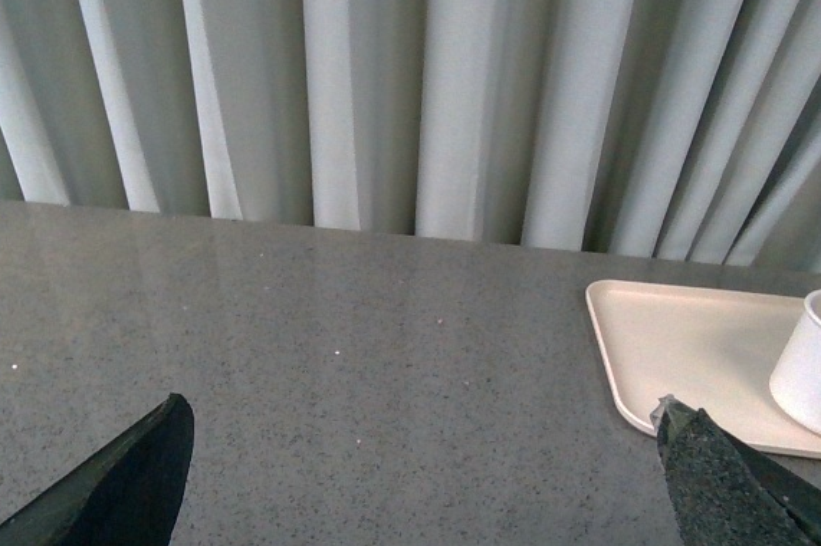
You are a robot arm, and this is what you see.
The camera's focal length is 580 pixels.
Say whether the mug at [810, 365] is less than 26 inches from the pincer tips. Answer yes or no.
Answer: yes
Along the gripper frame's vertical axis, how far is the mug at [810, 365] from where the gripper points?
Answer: down by 7.0 inches
